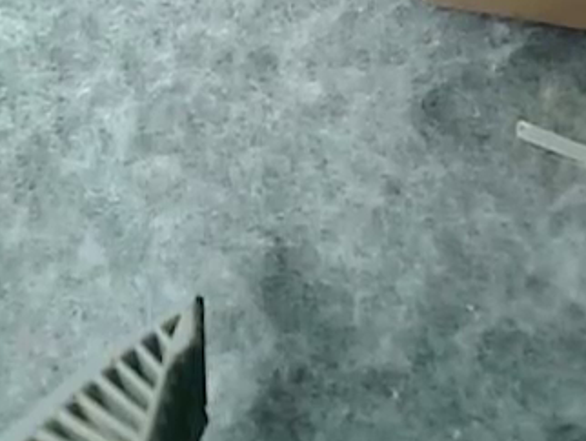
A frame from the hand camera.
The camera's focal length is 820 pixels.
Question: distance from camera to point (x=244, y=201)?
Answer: 0.150 meters

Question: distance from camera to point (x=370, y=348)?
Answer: 0.143 meters

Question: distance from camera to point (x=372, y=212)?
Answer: 0.148 meters

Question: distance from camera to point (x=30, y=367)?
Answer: 0.148 meters

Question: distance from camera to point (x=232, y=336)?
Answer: 0.146 meters

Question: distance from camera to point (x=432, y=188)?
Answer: 0.147 meters

